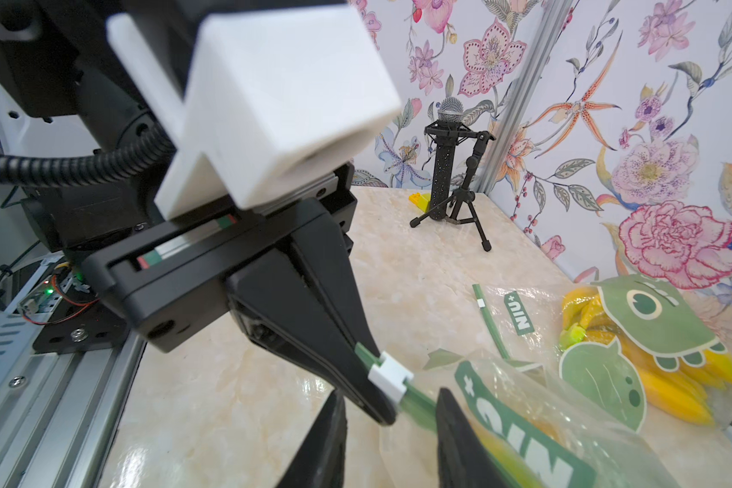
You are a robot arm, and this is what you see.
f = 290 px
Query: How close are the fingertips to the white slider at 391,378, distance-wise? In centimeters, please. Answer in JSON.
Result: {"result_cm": 1.1}
